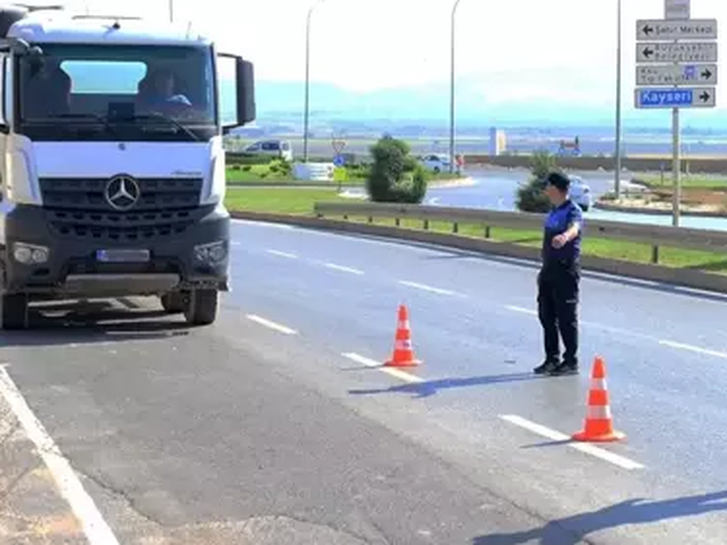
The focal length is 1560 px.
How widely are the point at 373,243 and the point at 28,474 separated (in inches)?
888

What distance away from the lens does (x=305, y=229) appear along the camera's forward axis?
36687mm

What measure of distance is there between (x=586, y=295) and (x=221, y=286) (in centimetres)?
646

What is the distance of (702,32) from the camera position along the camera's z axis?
88.6 ft

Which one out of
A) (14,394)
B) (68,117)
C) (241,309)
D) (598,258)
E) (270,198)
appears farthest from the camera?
(270,198)

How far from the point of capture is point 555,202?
13.1m

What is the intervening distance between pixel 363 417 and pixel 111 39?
20.0ft

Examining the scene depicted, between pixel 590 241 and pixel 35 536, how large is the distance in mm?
21221

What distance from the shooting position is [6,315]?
1597cm

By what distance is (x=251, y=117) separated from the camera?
50.7ft

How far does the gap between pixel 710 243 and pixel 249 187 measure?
38.6 meters

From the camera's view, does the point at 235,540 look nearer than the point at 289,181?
Yes

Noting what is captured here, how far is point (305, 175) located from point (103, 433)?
195 feet

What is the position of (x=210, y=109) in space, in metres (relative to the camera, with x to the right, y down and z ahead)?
(-1.53, -1.63, 15.68)

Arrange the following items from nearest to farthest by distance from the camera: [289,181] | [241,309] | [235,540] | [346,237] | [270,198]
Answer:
1. [235,540]
2. [241,309]
3. [346,237]
4. [270,198]
5. [289,181]

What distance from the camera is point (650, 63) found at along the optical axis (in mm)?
27328

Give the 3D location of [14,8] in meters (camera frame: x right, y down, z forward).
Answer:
(-3.89, -2.94, 17.55)

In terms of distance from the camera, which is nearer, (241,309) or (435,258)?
(241,309)

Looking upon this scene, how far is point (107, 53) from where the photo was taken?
15.4 metres

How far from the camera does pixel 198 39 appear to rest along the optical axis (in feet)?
51.5

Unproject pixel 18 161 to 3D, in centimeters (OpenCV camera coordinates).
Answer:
(-333, -107, 1520)

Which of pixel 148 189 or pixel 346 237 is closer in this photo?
pixel 148 189

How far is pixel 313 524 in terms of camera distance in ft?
25.9
